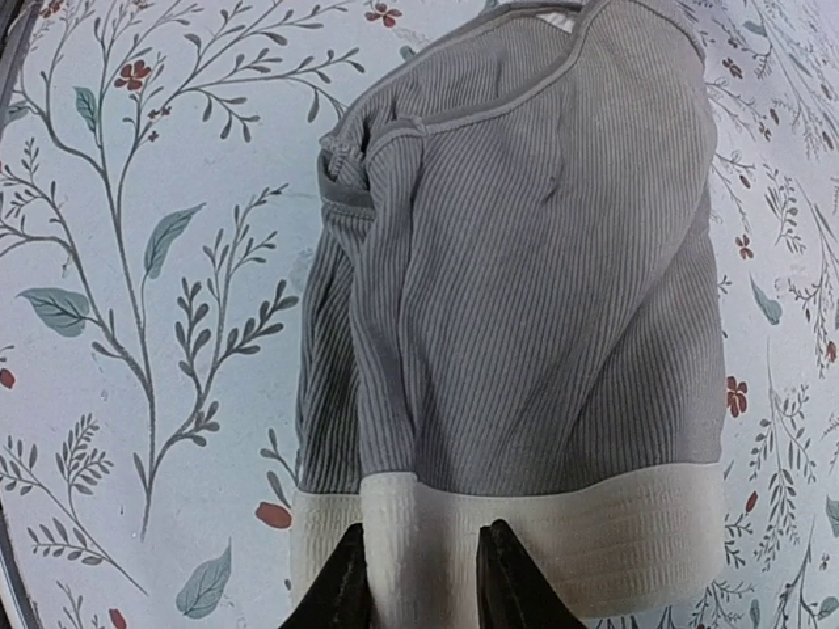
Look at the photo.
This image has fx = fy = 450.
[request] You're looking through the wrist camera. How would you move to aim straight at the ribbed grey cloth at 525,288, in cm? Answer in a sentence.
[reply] Move 2.8 centimetres to the right and 4.0 centimetres up to align with the ribbed grey cloth at 525,288.
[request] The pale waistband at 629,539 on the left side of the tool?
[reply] nope
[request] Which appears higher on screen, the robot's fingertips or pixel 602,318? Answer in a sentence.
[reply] In the photo, pixel 602,318 appears higher than the robot's fingertips.
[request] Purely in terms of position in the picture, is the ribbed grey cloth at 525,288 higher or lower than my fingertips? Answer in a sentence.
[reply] The ribbed grey cloth at 525,288 is higher in the picture.
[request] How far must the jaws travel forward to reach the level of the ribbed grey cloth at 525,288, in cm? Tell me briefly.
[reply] Still 5.2 centimetres.
